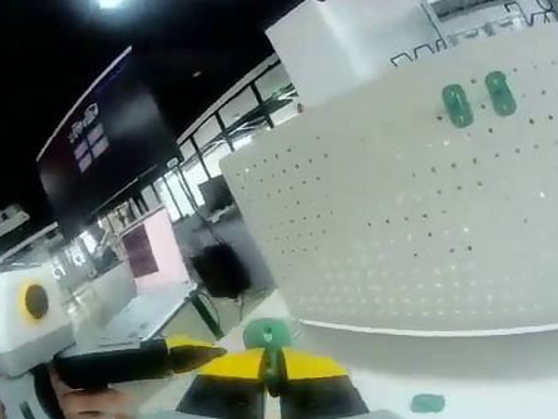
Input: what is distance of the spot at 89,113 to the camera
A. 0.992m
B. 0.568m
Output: B. 0.568m
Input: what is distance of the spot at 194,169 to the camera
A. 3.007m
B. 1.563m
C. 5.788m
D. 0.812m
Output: C. 5.788m
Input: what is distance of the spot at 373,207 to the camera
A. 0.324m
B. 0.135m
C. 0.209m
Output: A. 0.324m
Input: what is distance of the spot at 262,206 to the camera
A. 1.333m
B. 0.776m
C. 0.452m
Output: C. 0.452m
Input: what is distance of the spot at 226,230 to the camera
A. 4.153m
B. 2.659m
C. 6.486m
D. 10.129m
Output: B. 2.659m
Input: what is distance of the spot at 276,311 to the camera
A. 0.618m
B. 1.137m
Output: A. 0.618m
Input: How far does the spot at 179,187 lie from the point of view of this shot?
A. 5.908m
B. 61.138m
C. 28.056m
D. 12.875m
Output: A. 5.908m
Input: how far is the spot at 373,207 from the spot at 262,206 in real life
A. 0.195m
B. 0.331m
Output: A. 0.195m
